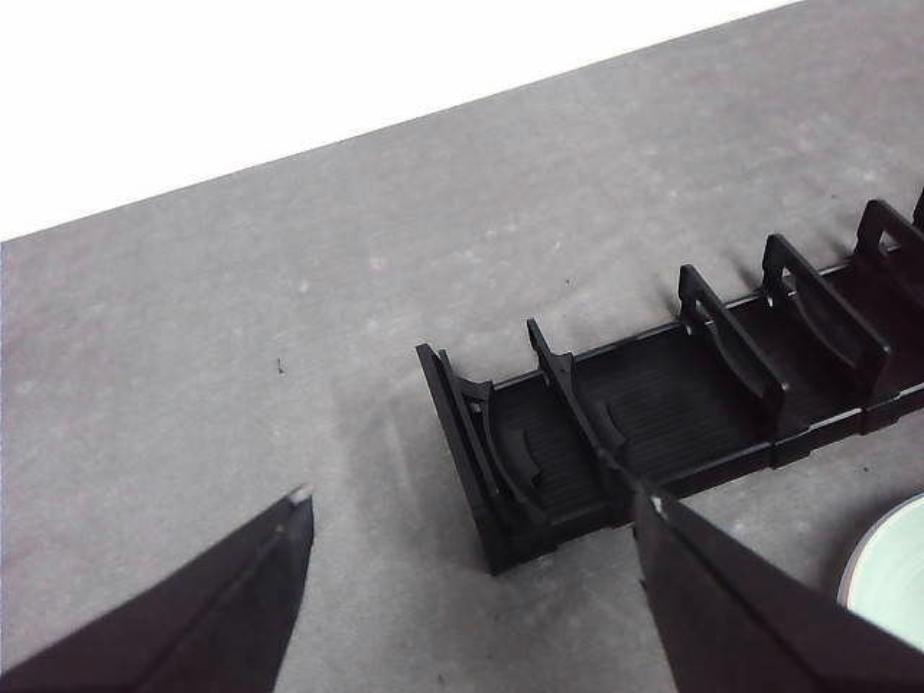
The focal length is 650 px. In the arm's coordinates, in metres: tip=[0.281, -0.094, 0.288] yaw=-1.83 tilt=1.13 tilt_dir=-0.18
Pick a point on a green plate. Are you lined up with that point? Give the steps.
Green plate: pixel (884, 576)
Going straight down, the gripper lands: below the image
Gap right in the image ≈ 0.178 m
Gap up in the image ≈ 0.090 m
Image right, in the arm's axes = (cos(yaw), sin(yaw)) = (cos(-1.83), sin(-1.83)) = (-0.256, -0.967)
Image up, in the arm's axes = (-sin(yaw), cos(yaw)) = (0.967, -0.256)
Move = gap right × image right + gap up × image up = 0.178 × (-0.256, -0.967) + 0.090 × (0.967, -0.256) = (0.041, -0.195) m
Goal = tip + move = (0.281, -0.094) + (0.041, -0.195) = (0.322, -0.289) m
Distance to move = √(0.041² + (-0.195)²) = 0.199 m
Lined up (within 0.02 m)? 0.199 ≥ 0.02, so no
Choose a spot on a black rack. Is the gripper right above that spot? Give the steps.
Black rack: pixel (729, 390)
Going straight down, the gripper lands: below the image
Gap right in the image ≈ 0.129 m
Gap up in the image ≈ 0.212 m
Image right, in the arm's axes = (cos(yaw), sin(yaw)) = (cos(-1.83), sin(-1.83)) = (-0.256, -0.967)
Image up, in the arm's axes = (-sin(yaw), cos(yaw)) = (0.967, -0.256)
Move = gap right × image right + gap up × image up = 0.129 × (-0.256, -0.967) + 0.212 × (0.967, -0.256) = (0.172, -0.179) m
Goal = tip + move = (0.281, -0.094) + (0.172, -0.179) = (0.453, -0.273) m
Distance to move = √(0.172² + (-0.179)²) = 0.248 m
Lined up (within 0.02 m)? 0.248 ≥ 0.02, so no
